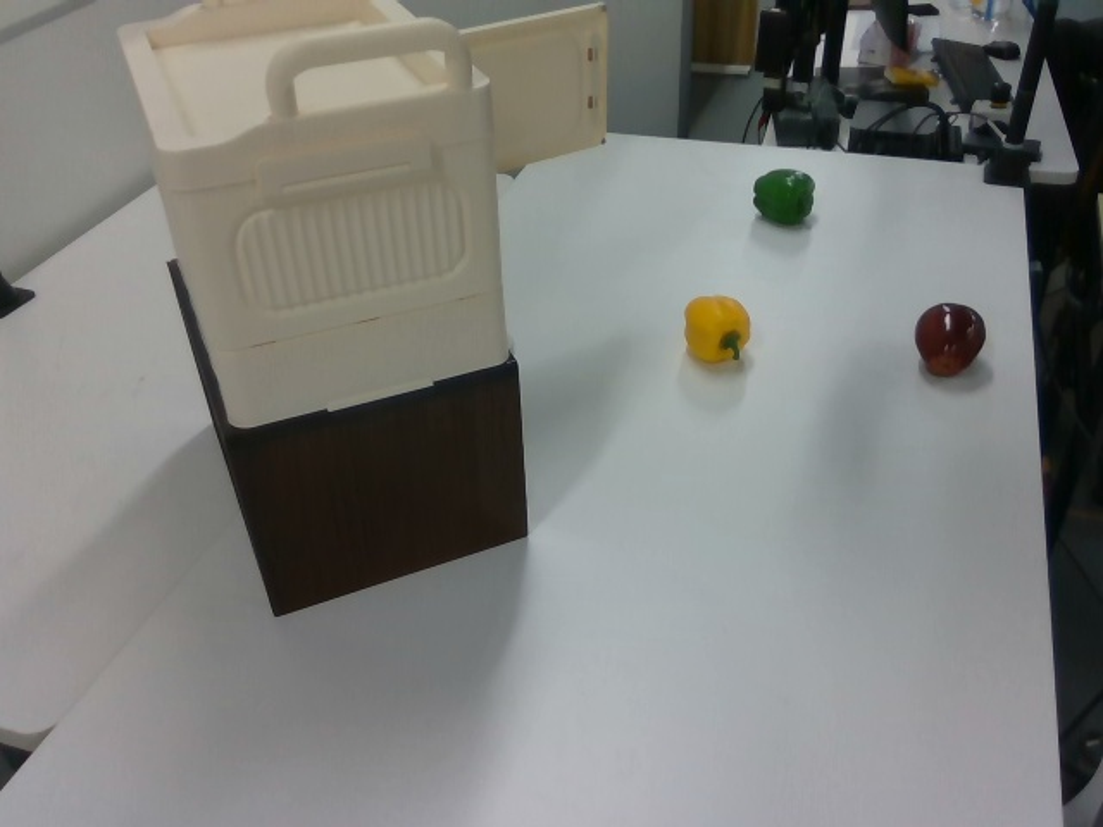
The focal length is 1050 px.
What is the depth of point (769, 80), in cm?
106.3
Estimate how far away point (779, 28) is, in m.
1.02
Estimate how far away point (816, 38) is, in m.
1.11
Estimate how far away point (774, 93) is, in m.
1.07
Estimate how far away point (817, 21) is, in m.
1.08
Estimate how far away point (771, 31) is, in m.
1.02
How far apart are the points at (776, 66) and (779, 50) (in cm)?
1.5
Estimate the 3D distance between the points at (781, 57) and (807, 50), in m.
0.12
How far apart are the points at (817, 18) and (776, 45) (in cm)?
8.5
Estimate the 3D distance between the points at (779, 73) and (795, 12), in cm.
6.0
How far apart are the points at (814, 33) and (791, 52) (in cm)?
7.4
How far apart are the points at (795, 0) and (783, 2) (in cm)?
1.2
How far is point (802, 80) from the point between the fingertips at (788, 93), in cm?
4.3
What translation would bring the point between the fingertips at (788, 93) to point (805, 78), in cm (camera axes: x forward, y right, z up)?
2.6, 2.5, 2.5
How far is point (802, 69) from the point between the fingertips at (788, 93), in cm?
4.5
